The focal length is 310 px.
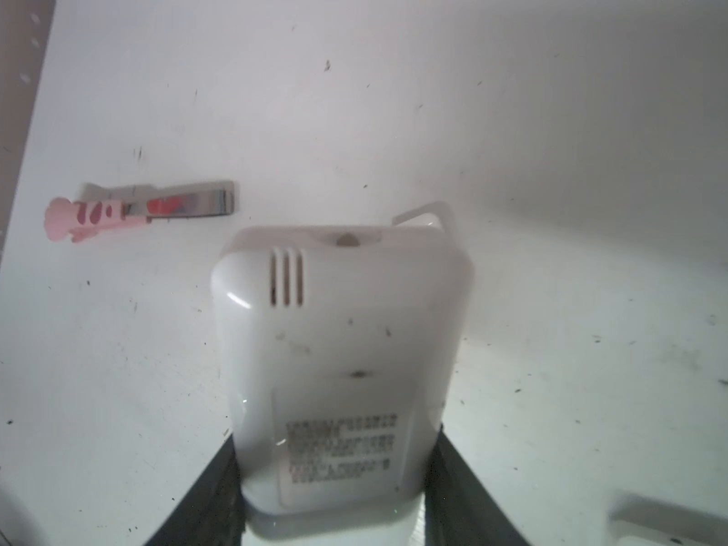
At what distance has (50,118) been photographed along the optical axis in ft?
1.188

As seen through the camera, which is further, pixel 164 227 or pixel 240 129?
pixel 164 227

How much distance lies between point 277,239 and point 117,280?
358 millimetres

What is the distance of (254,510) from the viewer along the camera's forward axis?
0.078 meters

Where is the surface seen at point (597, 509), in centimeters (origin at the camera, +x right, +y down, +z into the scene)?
(13.0, 12.5, 18.7)

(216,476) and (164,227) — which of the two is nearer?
(216,476)

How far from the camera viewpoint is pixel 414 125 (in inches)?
8.84

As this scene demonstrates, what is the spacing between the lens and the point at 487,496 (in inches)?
2.78

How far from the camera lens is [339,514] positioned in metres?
0.083

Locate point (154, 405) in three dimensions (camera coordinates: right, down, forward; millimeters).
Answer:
(-210, 124, 290)

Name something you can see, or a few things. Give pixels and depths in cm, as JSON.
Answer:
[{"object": "held remote", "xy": [341, 331], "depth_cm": 6.0}]

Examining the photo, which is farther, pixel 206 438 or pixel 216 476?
pixel 206 438

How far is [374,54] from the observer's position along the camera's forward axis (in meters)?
0.235

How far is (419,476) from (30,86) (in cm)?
67.6

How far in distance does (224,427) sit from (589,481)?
0.264 m

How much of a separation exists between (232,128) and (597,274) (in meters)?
0.298

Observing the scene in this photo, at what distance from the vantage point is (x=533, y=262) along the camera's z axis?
0.658 feet

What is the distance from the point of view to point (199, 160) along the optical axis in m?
0.284
